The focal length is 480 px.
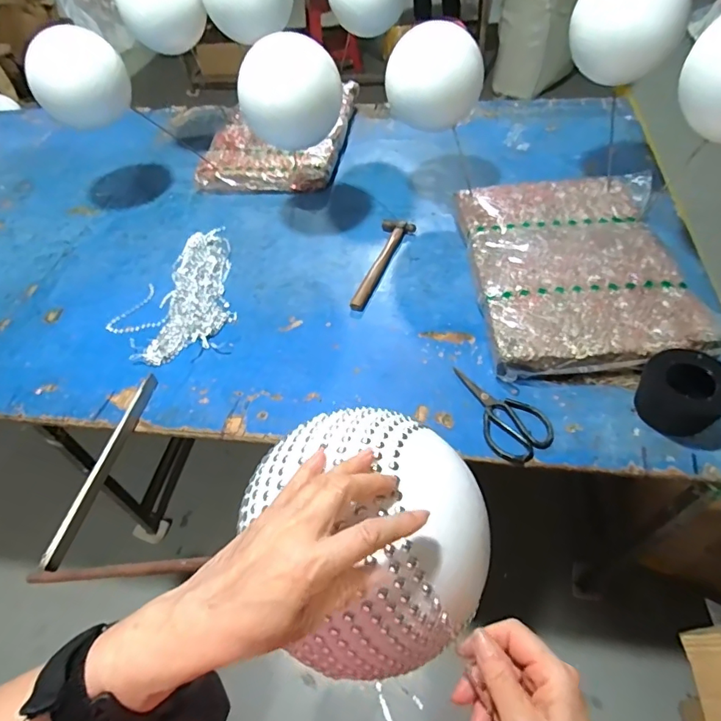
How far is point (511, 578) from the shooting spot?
53.98 inches

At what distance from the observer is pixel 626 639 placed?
1175 mm

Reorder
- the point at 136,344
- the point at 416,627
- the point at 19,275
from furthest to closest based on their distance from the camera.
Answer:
the point at 19,275 > the point at 136,344 > the point at 416,627

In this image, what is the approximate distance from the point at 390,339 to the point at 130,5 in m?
0.999

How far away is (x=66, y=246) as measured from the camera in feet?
3.820

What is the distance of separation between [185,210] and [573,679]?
1.266m

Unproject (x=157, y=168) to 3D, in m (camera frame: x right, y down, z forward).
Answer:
(-0.595, -0.565, 1.418)

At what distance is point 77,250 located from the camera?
114.9cm

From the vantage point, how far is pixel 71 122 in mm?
1117

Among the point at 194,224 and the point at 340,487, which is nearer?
the point at 340,487

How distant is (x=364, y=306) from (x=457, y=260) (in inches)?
9.61

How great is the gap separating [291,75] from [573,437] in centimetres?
79.7

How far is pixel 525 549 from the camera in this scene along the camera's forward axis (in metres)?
1.360

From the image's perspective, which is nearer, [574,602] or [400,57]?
[400,57]

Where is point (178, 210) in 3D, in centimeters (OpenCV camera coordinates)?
(-46.9, -38.6, 124.6)

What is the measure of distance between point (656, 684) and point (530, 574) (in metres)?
0.344

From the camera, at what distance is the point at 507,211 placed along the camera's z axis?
1.037 metres

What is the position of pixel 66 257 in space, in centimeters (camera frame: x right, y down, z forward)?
(-69.8, -24.4, 114.6)

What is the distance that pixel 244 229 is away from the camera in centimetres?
117.0

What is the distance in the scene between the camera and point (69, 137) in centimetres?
150.5

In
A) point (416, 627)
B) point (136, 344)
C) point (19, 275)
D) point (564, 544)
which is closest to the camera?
point (416, 627)

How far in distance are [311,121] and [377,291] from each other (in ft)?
1.174

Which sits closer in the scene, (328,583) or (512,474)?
(328,583)
